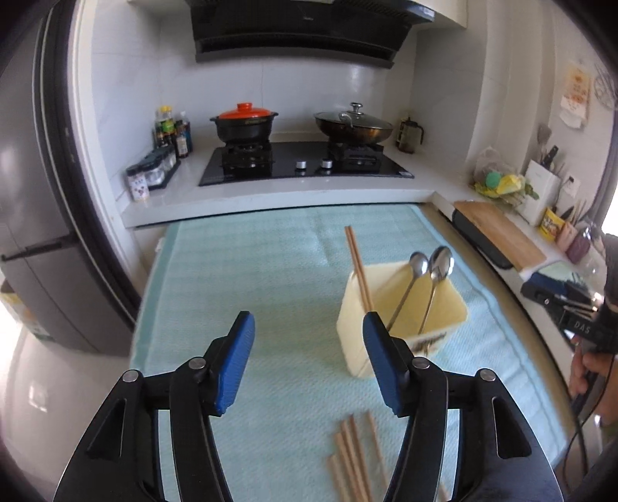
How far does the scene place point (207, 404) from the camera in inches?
2.39

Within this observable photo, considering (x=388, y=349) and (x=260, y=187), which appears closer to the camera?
(x=388, y=349)

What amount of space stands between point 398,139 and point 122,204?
50.77 inches

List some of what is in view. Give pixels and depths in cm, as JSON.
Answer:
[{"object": "teal mat", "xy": [247, 270], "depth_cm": 49.4}, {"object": "cream utensil holder", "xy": [402, 321], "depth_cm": 40.0}]

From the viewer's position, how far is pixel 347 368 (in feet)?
1.132

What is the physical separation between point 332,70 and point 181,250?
3.369 ft

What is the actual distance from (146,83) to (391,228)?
1055 mm

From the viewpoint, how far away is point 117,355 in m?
0.914

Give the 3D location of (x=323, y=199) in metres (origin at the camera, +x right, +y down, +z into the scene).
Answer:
(0.046, -0.163, 0.679)

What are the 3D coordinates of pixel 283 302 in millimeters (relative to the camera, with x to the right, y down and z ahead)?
(-44, 87, 440)

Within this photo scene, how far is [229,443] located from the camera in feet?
0.794

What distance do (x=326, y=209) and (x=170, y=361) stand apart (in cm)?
54.9

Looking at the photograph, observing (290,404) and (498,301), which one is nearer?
(290,404)

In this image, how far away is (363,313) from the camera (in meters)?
0.279

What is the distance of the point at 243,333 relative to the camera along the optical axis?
0.101 metres

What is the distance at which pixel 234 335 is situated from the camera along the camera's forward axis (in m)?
0.096

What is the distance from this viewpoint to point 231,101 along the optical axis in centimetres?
88.7

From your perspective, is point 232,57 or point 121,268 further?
point 232,57
